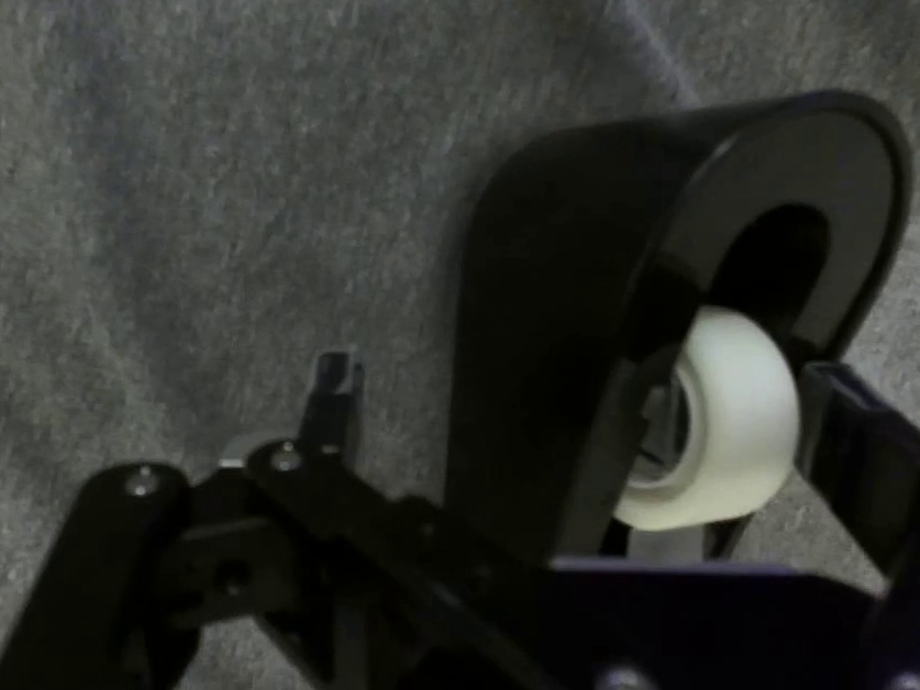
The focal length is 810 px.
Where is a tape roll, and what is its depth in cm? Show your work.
Position in the image: (728, 474)
Edge pixels: (688, 525), (767, 335)
Apparent size = sqrt((767 - 688)^2 + (525 - 335)^2) = 206 px
Actual size: about 4.2 cm
Distance from the camera = focal length * actual size / apparent size = 810 * 4.2 / 206 = 16.5 cm
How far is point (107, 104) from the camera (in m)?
0.181
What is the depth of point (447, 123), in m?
0.194
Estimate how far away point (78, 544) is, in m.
0.094
